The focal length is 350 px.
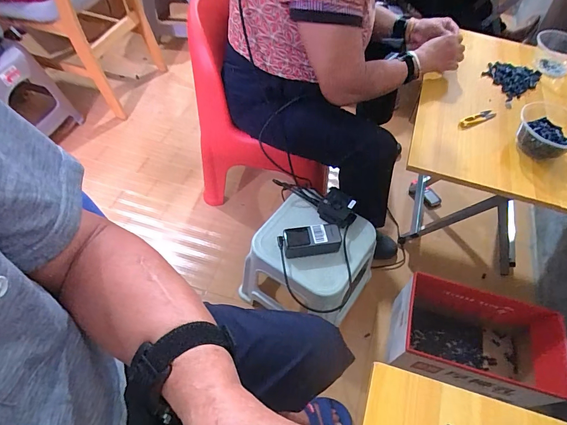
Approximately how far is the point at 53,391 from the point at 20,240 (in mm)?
118

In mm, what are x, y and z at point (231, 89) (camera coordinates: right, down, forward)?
(-134, -328, 974)

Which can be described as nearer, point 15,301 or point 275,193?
point 15,301

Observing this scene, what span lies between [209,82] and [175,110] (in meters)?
0.650

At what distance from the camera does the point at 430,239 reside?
3.834ft

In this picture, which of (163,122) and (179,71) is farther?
(179,71)

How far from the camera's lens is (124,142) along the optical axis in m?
1.490

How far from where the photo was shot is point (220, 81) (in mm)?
1014

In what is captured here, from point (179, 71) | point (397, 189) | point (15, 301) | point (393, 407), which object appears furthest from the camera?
point (179, 71)

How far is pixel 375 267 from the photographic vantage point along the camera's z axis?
109.9cm

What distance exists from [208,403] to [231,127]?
0.928m

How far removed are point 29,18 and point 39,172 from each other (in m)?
1.337

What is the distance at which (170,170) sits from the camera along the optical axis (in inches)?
54.37

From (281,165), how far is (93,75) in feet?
3.076

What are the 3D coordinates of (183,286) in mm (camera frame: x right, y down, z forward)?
(-84, 64, 305)

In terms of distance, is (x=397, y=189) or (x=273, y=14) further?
(x=397, y=189)

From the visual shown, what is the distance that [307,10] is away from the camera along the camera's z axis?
2.379 ft

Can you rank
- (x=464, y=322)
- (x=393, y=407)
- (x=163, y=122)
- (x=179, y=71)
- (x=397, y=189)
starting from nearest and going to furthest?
(x=393, y=407) → (x=464, y=322) → (x=397, y=189) → (x=163, y=122) → (x=179, y=71)

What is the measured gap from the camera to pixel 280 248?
812mm

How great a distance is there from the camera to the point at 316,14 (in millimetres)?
717

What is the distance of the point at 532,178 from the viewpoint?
67.2 centimetres

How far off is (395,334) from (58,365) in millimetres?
772

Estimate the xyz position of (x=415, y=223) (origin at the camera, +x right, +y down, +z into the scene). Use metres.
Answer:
(0.483, 0.041, 1.220)
